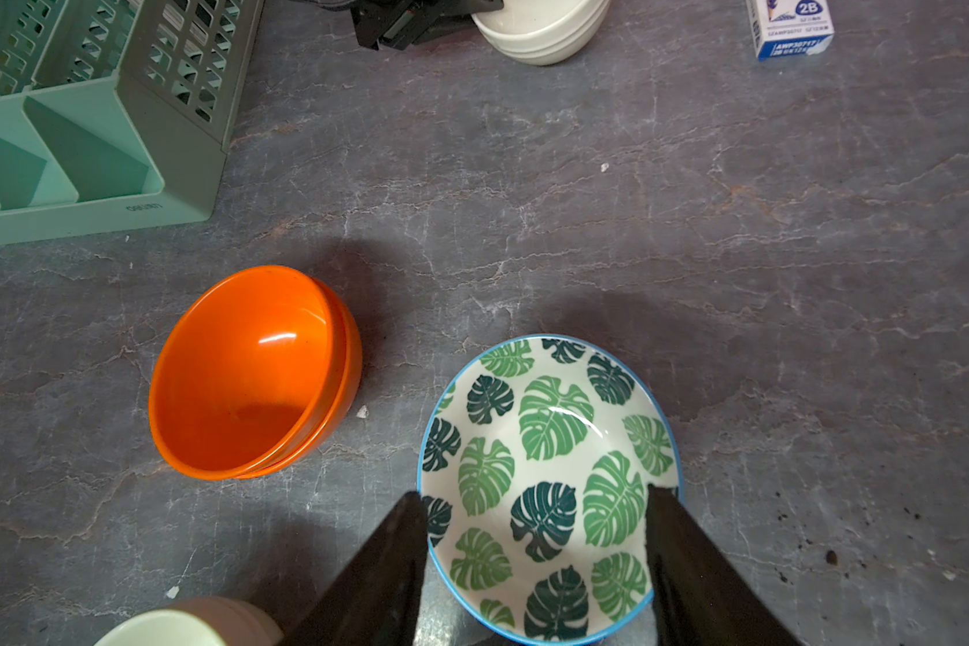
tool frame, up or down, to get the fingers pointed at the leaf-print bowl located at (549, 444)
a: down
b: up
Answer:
a: down
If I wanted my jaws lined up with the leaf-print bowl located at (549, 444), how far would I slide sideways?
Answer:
0.011 m to the right
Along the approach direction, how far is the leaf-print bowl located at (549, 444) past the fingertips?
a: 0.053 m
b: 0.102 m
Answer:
b: 0.102 m
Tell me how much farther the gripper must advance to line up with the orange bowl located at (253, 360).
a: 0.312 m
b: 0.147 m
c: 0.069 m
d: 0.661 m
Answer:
b: 0.147 m
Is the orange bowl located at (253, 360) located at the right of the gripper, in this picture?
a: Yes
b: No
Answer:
b: No
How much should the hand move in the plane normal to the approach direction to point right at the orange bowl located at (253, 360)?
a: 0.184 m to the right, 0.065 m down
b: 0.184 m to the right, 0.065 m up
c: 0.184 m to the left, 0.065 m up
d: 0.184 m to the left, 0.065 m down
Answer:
d: 0.184 m to the left, 0.065 m down
